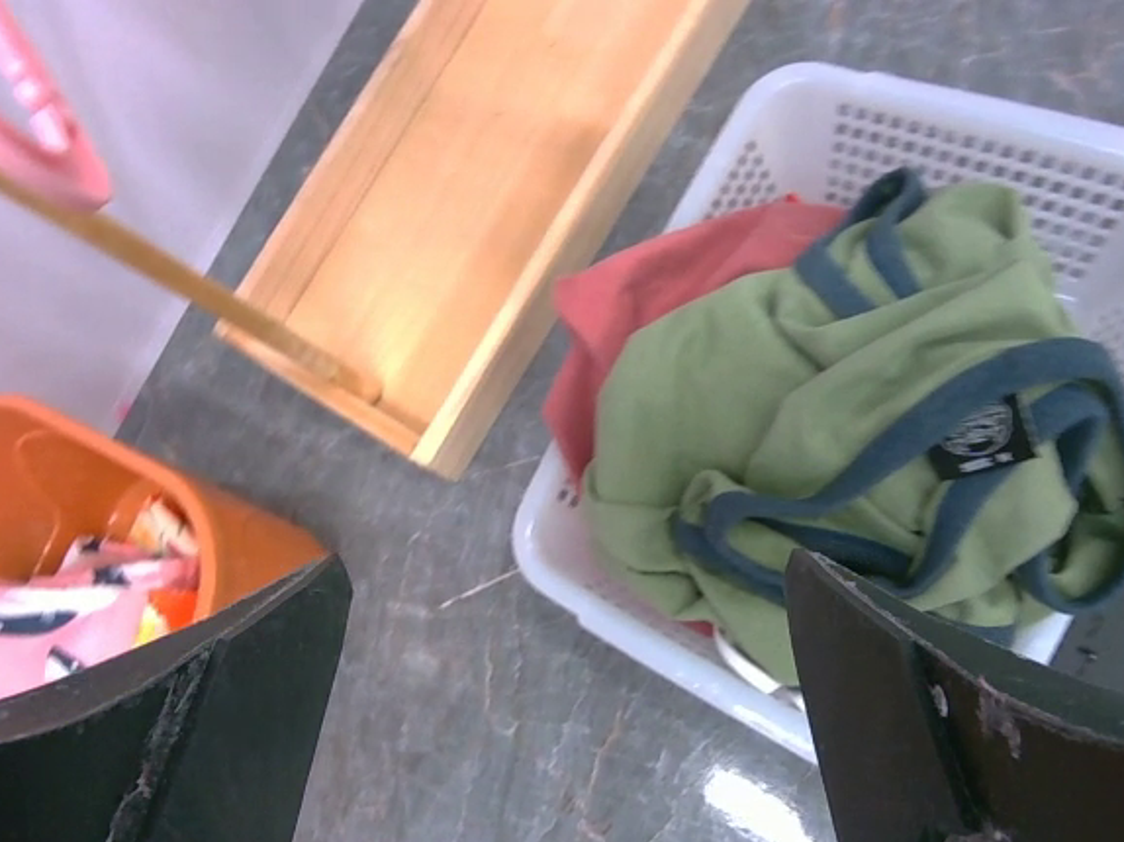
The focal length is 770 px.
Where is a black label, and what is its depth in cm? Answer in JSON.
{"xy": [989, 439], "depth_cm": 28.7}
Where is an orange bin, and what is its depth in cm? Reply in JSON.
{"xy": [28, 480], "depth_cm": 56.4}
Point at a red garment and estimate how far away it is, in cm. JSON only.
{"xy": [672, 269], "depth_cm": 41.5}
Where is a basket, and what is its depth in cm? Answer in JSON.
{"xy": [817, 128], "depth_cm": 46.6}
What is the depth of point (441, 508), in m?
0.573
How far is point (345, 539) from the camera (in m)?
0.591
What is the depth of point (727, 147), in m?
0.452
